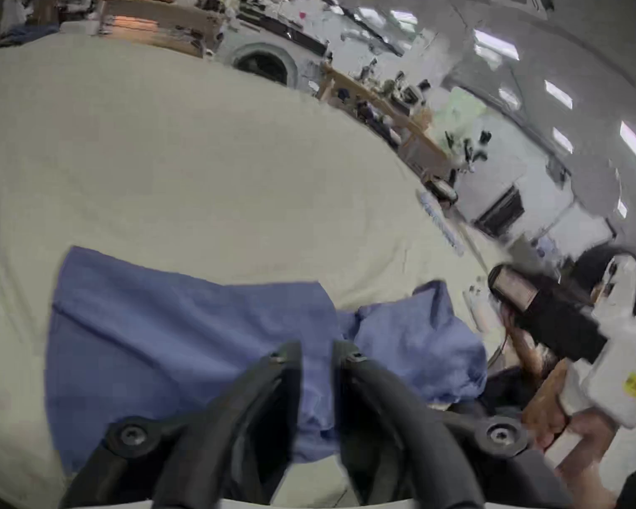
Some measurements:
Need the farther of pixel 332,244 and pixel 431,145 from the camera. That would be pixel 431,145.
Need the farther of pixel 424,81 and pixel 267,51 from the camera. That would be pixel 424,81.
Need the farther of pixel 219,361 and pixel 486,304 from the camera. That would be pixel 486,304.
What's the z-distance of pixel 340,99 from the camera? 540.1 centimetres or so.
